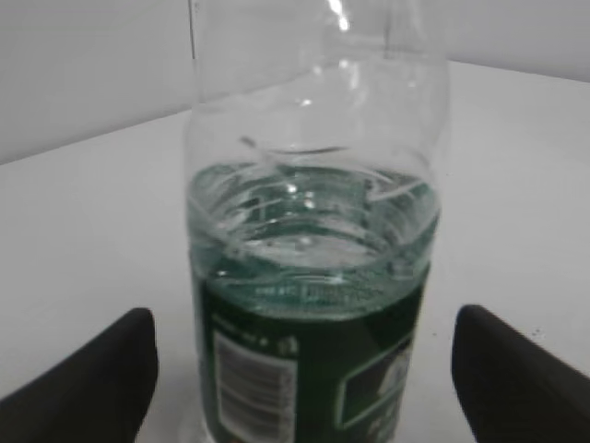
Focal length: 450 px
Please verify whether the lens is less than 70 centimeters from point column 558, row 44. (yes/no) yes
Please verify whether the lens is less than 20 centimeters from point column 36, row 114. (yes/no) no
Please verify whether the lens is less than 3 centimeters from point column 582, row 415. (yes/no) no
